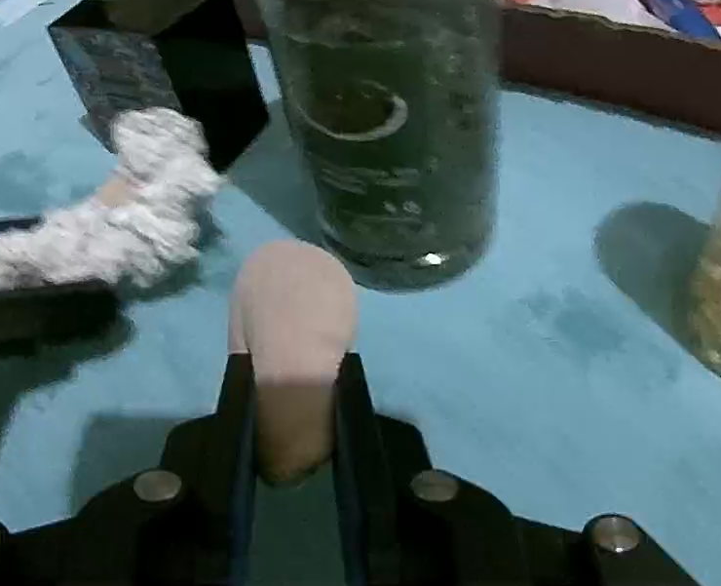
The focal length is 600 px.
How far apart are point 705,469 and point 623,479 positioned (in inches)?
0.89

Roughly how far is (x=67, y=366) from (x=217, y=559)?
124 millimetres

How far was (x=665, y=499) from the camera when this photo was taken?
124mm

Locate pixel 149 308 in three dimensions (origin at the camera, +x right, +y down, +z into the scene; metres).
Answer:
(-0.067, 0.006, 0.182)

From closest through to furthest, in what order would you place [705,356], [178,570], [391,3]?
[178,570]
[391,3]
[705,356]

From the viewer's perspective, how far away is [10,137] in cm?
26.7

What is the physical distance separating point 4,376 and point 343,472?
0.139 meters

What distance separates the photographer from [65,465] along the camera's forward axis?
0.493ft

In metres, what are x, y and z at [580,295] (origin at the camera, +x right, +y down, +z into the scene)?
(0.063, 0.002, 0.163)

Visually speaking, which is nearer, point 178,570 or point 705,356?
point 178,570

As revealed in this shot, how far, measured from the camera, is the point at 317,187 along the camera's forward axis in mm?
157

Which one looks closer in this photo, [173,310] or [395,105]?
[395,105]

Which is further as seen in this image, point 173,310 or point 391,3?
point 173,310

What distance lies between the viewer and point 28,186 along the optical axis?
23.6cm

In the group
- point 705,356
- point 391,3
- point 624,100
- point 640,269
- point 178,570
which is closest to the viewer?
point 178,570

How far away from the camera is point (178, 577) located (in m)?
0.069

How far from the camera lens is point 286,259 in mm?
123

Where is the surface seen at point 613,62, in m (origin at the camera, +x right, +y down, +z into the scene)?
(0.092, -0.078, 0.188)

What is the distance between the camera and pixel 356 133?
5.15 inches

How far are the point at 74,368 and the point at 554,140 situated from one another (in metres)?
0.181

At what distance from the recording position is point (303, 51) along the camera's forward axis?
118 mm

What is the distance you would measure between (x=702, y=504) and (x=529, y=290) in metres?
0.078

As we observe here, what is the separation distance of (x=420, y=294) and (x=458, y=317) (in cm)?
1.4
